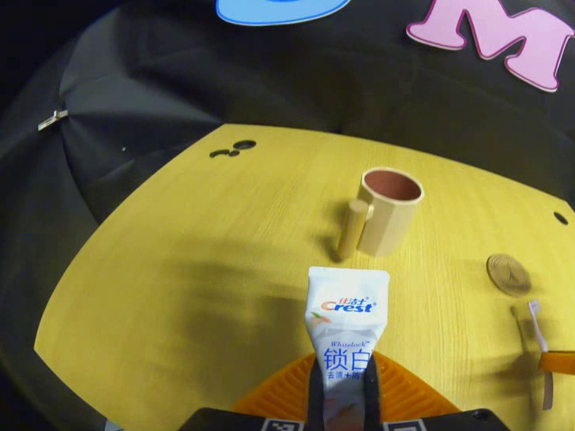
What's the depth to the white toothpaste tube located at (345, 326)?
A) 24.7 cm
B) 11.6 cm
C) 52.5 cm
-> B) 11.6 cm
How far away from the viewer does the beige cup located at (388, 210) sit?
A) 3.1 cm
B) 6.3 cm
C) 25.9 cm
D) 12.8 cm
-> C) 25.9 cm
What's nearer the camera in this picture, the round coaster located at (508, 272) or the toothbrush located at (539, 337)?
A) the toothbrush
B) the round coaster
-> A) the toothbrush
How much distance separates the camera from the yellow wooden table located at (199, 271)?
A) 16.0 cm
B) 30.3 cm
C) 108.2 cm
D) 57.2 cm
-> B) 30.3 cm
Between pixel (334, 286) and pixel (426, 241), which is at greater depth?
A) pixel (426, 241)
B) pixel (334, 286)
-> A) pixel (426, 241)
